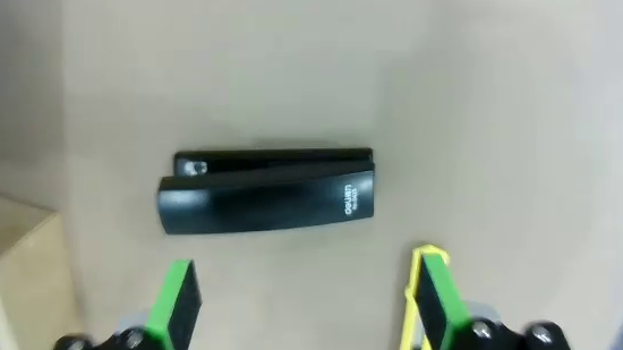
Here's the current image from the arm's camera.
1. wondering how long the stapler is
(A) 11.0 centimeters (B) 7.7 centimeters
A
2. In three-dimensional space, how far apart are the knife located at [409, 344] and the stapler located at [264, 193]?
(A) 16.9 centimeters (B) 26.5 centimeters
A
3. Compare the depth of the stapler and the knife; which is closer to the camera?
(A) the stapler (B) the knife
A
